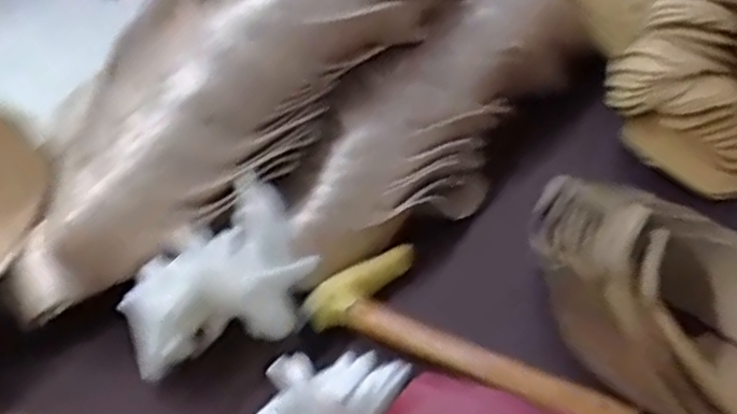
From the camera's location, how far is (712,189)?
2.210 feet

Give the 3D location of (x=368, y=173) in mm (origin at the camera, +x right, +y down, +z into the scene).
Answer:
(0, -26, 646)

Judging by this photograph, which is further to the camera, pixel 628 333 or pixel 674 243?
pixel 674 243

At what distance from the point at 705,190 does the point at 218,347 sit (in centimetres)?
41.4

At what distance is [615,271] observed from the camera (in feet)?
1.68

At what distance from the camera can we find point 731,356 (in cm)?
53.5

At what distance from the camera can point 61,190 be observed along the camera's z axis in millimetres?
582

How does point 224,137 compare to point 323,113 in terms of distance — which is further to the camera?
point 323,113

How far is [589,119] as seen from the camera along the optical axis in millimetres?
852

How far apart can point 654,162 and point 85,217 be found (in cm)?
46.3

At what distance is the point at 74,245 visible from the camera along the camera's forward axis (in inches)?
22.66

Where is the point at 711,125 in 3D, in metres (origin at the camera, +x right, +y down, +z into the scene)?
(0.277, -0.066, 0.657)

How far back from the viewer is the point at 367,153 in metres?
0.65

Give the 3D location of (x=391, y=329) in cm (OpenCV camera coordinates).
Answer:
(1.6, 8.5, 56.7)

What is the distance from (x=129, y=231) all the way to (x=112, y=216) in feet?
0.05

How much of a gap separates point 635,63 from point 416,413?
370 millimetres

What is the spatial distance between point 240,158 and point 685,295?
32.2cm

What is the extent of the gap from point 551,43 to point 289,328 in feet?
1.36

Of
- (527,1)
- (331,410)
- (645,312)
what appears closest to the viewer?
(331,410)

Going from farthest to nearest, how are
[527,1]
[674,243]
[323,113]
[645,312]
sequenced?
[527,1] → [323,113] → [674,243] → [645,312]

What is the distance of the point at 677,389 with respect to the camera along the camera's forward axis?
45.7cm

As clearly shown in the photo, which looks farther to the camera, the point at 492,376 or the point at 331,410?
the point at 492,376

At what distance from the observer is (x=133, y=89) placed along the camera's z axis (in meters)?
0.60
